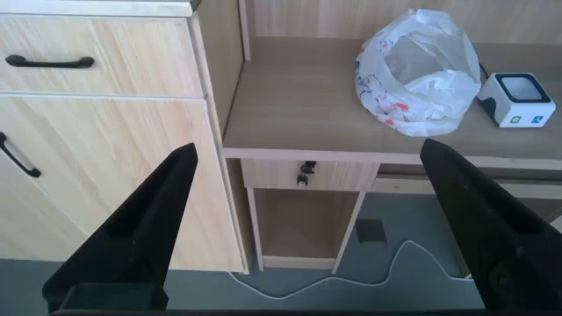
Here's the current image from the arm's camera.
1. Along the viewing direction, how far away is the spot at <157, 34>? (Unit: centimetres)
It's about 36.5 cm away.
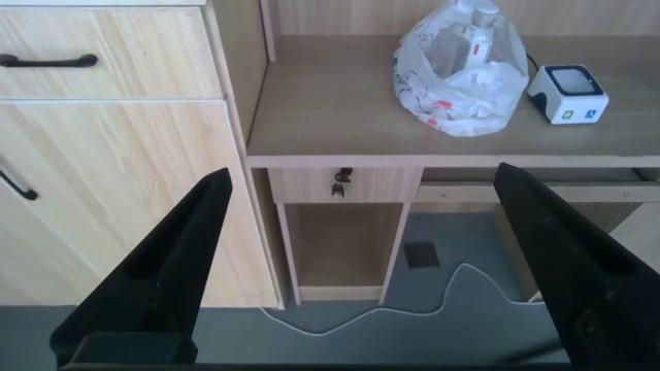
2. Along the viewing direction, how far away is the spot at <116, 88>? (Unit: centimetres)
It's about 44.5 cm away.
